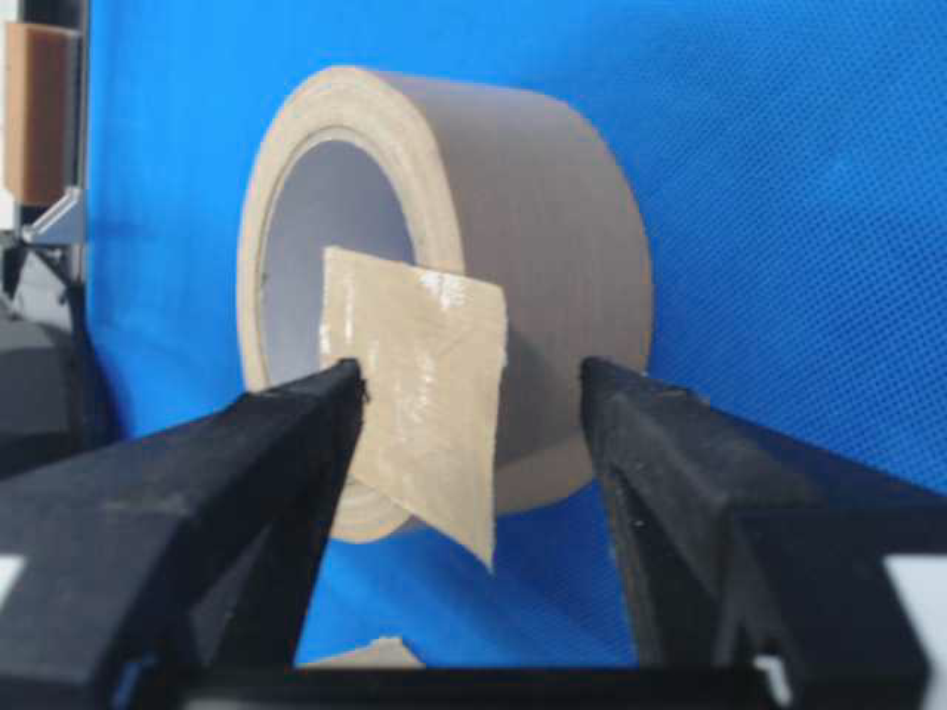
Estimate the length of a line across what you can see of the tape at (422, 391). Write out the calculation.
Physical span ≈ 5.0 cm
Edge pixels: (400, 526), (416, 266)
Span in the image = √((416 - 400)² + (526 - 266)²) = 260 px
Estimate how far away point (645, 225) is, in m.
0.180
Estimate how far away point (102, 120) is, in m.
0.493
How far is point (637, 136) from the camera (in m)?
0.181
